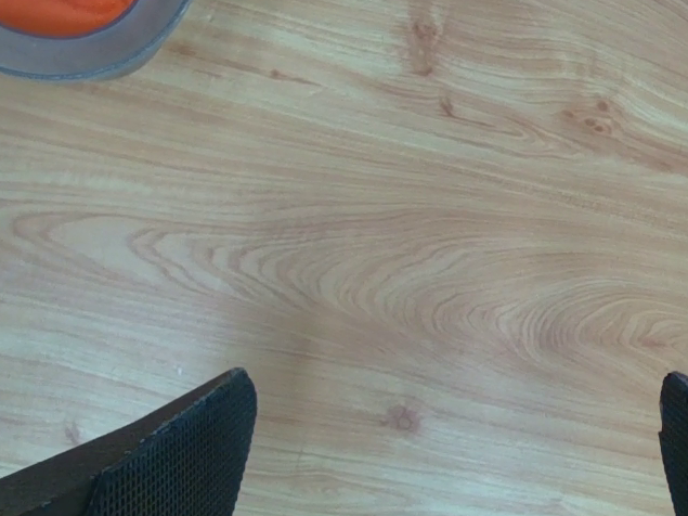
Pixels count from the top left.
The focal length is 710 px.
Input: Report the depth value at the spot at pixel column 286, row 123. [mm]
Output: 314 mm.
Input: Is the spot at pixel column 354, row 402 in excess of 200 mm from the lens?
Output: Yes.
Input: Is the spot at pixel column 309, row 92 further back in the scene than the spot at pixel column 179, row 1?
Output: Yes.
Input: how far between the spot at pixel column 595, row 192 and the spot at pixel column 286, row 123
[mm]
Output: 147 mm.
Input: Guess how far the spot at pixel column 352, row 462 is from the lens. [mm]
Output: 301 mm.
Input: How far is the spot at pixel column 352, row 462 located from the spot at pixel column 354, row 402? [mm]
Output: 26 mm.
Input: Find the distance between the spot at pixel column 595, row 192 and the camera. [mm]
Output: 326 mm.
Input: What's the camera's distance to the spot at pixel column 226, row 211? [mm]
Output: 307 mm.
